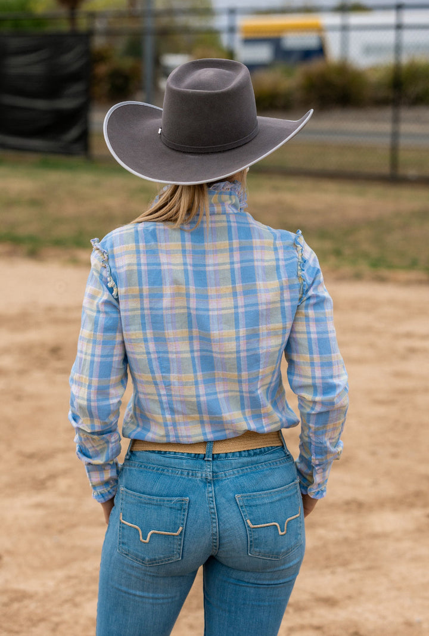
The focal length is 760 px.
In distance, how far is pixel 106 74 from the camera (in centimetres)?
1636

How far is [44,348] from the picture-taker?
18.9 feet

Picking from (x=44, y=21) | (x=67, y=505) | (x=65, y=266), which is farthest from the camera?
(x=44, y=21)

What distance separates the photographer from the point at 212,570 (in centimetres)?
168

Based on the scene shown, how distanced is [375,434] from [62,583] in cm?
212

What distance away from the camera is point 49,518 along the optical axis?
3502 millimetres

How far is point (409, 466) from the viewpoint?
13.3 feet

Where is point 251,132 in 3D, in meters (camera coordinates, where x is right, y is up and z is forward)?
(0.08, 0.40, 1.64)

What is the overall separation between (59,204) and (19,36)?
17.4 ft

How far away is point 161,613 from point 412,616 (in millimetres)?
1582

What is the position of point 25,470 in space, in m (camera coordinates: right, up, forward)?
(-0.98, -0.79, 3.96)

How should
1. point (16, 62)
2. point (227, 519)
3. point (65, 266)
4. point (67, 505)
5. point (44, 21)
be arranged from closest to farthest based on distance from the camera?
point (227, 519) → point (67, 505) → point (65, 266) → point (16, 62) → point (44, 21)

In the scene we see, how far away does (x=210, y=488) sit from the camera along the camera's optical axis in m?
1.57

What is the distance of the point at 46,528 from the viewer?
3.42 metres

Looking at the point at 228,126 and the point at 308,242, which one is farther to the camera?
the point at 308,242

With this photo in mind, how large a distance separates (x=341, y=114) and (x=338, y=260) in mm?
8426

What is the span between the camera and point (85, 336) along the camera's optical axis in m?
1.62

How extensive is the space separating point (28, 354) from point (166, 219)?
14.1 feet

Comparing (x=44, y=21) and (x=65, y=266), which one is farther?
(x=44, y=21)

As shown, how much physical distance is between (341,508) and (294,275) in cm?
232

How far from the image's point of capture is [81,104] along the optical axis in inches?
556

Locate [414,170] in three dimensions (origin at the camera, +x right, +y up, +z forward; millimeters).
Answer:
(3573, 2631, 13664)
